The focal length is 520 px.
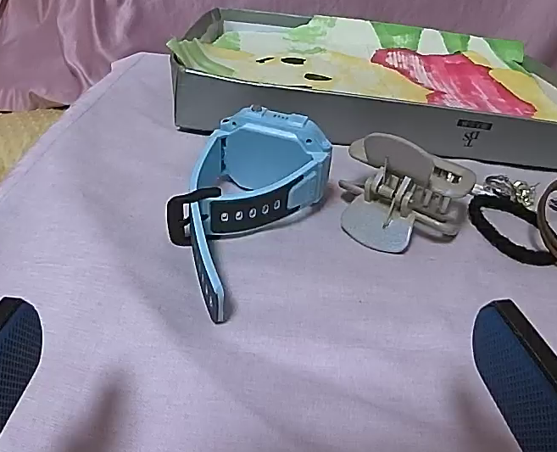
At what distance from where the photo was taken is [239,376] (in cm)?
15.9

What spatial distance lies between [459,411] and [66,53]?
0.942 metres

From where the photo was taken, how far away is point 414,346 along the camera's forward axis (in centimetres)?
18.0

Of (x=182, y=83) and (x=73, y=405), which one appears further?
(x=182, y=83)

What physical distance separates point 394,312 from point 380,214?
0.188ft

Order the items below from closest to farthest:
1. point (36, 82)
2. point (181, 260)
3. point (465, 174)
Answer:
1. point (181, 260)
2. point (465, 174)
3. point (36, 82)

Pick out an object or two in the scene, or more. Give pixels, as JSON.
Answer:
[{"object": "shallow grey cardboard tray", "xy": [402, 129]}, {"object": "light-blue plastic smartwatch", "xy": [258, 175]}]

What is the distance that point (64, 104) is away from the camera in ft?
2.777

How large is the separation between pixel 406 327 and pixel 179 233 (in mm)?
96

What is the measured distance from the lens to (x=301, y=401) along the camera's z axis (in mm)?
153

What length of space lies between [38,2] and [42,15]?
0.039 m

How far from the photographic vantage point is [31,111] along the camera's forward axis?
864 mm

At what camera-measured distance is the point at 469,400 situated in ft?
0.521

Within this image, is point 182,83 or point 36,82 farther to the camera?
point 36,82

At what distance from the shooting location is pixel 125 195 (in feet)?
0.774

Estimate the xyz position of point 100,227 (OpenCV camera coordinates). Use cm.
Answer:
(-7.5, 0.2, 21.2)

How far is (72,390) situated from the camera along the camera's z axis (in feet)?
0.469

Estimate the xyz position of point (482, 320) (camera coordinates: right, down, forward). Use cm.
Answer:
(4.6, 2.2, 11.1)
